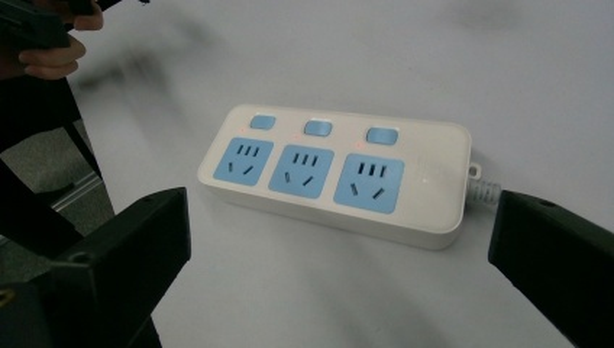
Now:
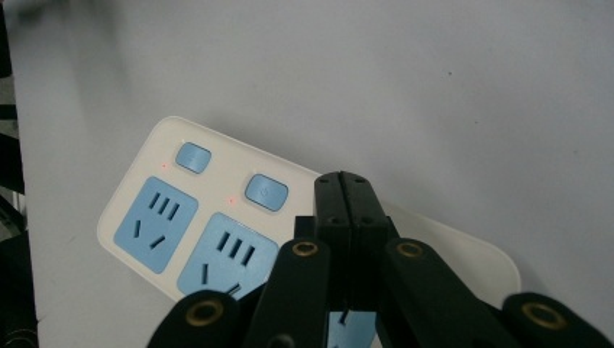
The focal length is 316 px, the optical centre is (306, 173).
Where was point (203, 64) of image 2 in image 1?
[244, 87]
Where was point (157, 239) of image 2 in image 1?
[247, 169]
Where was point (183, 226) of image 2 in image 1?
[265, 157]
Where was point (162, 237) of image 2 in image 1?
[251, 166]
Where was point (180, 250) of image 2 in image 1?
[266, 169]
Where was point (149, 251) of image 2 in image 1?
[243, 176]
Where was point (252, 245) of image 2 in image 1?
[316, 155]
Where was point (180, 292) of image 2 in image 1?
[271, 191]
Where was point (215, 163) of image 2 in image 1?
[279, 121]
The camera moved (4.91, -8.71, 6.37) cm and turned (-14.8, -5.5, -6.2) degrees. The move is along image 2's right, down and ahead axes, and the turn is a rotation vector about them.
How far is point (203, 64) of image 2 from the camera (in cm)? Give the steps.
Same point in image 1: (244, 87)
Lens distortion: small
Corrected for the turn = (244, 87) rotated by (14.8, 5.5, 6.2) degrees = (285, -13)
Parallax in x = 285 - 203 = 82 px
Pixels from centre = 285 - 306 = -21 px
Depth = (focal length * move right - pixels from centre * move ahead) / parallax = (316 * 4.91 - (-21) * 6.37) / 82 = (1551.56 - (-133.77)) / 82 = 1685.33 / 82 = 20.6 cm
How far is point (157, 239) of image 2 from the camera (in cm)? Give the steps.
Same point in image 1: (247, 169)
Lens distortion: small
Corrected for the turn = (247, 169) rotated by (14.8, 5.5, 6.2) degrees = (282, 81)
Parallax in y = 81 - 239 = -158 px
Pixels from centre = 81 - 173 = -92 px
Depth = (focal length * move down - pixels from centre * move ahead) / parallax = (316 * (-8.71) - (-92) * 6.37) / (-158) = (-2752.36 - (-586.04)) / (-158) = -2166.32 / (-158) = 13.7 cm
